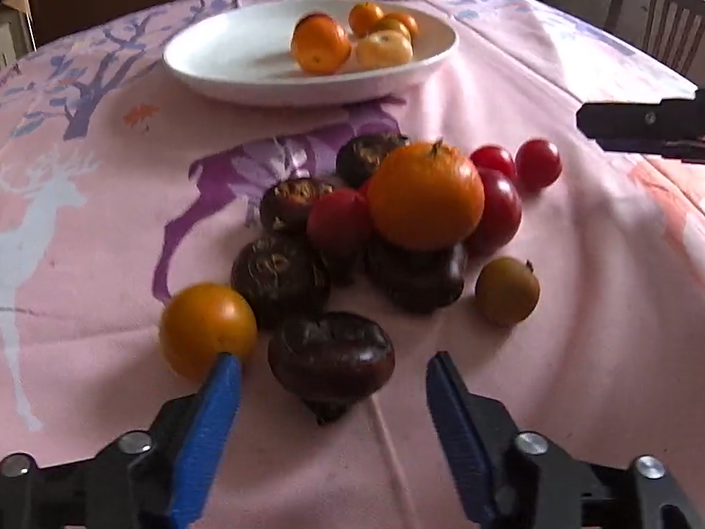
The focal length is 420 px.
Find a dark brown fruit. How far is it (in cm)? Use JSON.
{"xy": [332, 362], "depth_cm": 12.9}
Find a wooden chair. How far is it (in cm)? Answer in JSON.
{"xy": [662, 25], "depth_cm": 64.7}
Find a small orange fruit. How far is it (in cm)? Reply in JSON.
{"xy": [208, 331], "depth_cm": 13.8}
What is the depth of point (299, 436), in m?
0.141
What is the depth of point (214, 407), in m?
0.094
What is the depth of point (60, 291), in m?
0.189
